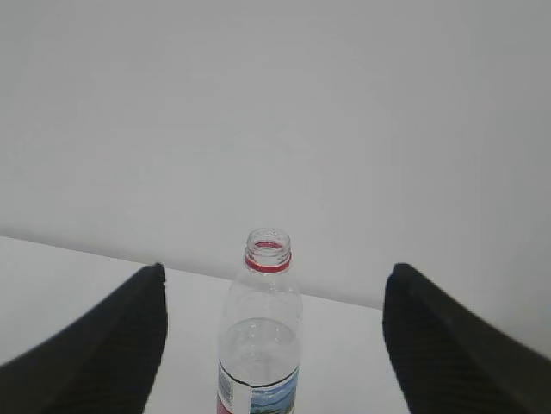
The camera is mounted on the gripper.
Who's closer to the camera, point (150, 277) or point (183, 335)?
point (150, 277)
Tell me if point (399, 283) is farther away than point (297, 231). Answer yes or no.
No
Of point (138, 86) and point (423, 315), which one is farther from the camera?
point (138, 86)
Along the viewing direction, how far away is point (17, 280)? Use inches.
21.6
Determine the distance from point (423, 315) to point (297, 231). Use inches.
18.2
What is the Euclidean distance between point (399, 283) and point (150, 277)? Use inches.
2.4
